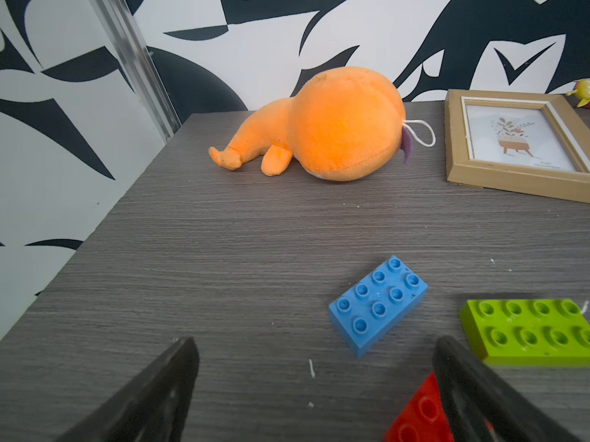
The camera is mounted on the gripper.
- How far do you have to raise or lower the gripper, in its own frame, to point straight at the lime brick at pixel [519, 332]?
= Down by 0.035 metres.
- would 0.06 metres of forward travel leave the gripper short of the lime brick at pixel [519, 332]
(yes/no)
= No.
